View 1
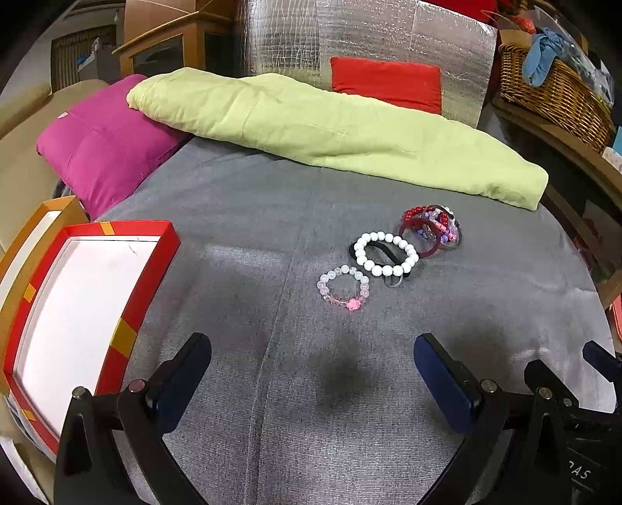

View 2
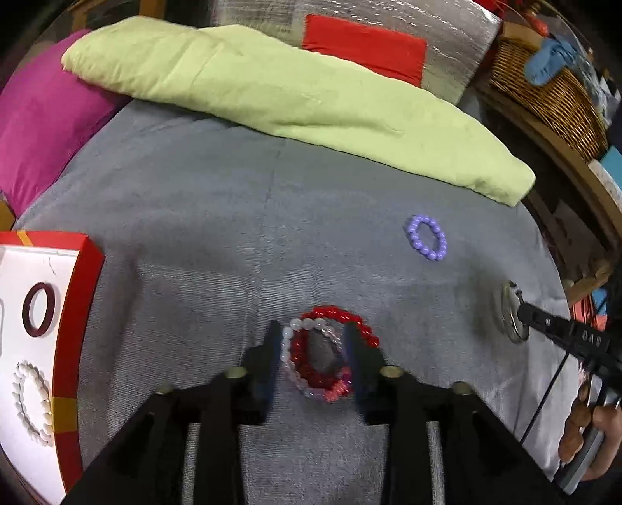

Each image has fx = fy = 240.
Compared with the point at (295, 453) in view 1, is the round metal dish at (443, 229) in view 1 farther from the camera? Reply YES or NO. YES
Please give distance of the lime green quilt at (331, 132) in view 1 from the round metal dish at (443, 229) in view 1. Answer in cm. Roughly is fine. Just about 22 centimeters.
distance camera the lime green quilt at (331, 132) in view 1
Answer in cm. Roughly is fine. About 33 centimeters.
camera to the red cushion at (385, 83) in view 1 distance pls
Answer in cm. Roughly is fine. 62 centimeters, roughly.
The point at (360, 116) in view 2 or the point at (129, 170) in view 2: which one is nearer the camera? Should be the point at (129, 170) in view 2.
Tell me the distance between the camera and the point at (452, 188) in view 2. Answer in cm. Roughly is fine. The depth is 32 centimeters.
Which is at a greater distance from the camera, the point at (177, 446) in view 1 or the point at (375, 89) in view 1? The point at (375, 89) in view 1 is further.
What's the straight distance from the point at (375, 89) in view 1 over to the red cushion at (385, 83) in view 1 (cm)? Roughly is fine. Somewhere around 4 centimeters.
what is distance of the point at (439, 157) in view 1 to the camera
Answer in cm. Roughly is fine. Maybe 35 centimeters.
